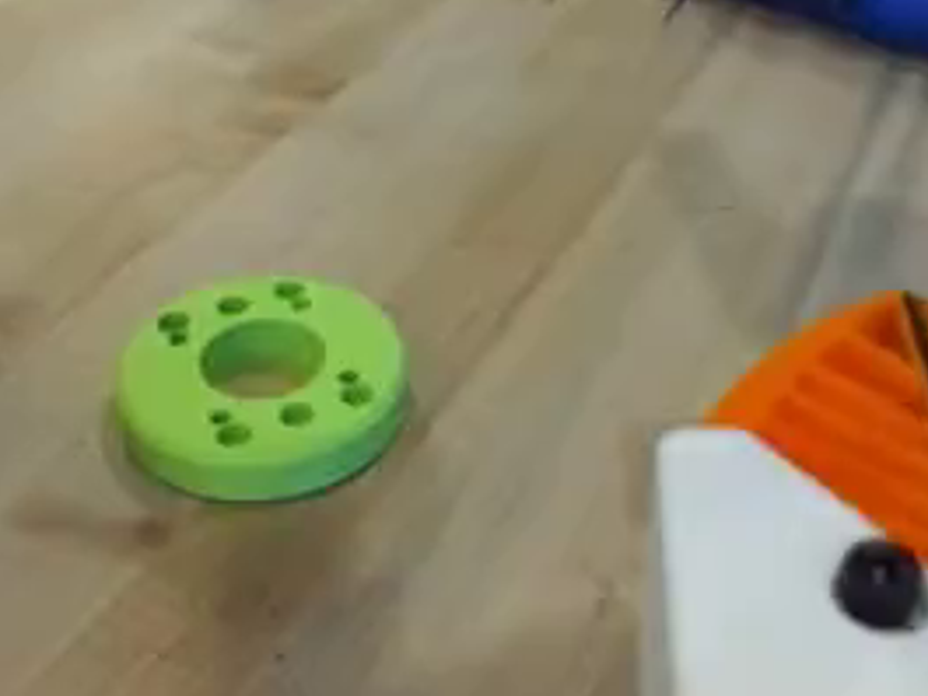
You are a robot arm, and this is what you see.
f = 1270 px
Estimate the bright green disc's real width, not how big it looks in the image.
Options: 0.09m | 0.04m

0.09m

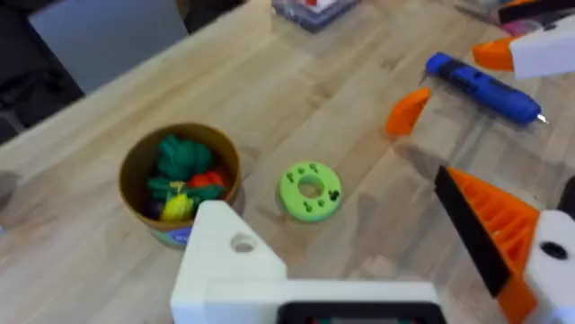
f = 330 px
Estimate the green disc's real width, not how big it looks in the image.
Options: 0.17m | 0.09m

0.09m

